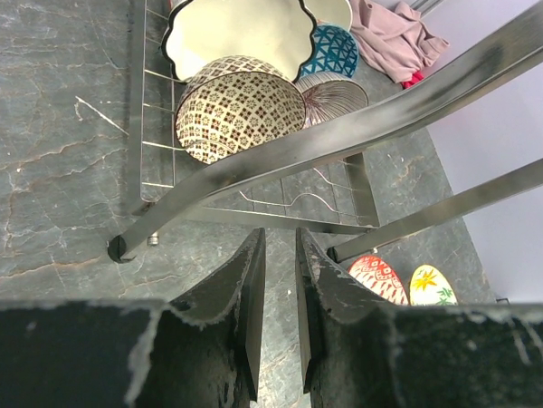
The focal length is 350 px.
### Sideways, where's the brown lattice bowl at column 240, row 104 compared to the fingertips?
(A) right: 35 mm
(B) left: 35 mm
B

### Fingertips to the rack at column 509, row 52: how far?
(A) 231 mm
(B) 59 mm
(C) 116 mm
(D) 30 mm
C

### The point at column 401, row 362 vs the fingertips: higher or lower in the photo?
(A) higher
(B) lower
B

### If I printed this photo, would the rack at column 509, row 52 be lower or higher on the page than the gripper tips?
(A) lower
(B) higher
B

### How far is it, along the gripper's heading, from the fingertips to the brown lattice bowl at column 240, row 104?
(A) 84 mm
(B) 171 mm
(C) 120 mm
B

